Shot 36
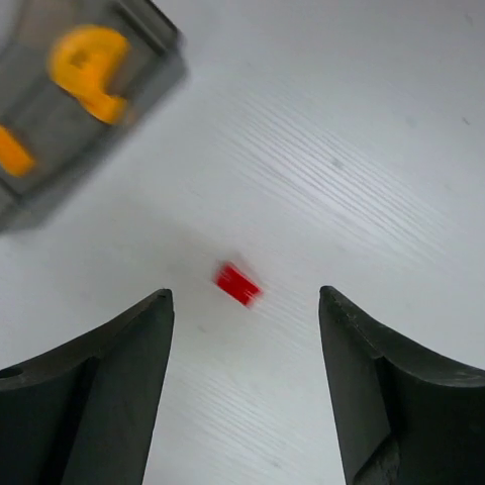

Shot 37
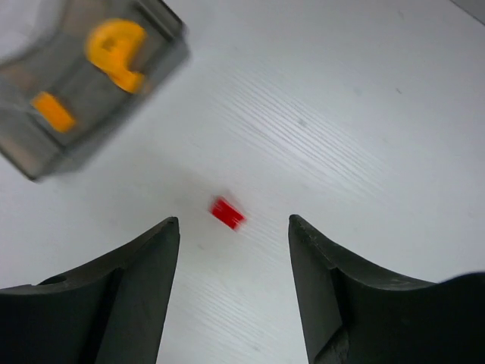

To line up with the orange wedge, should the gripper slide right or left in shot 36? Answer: left
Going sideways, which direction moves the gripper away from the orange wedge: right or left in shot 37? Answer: right
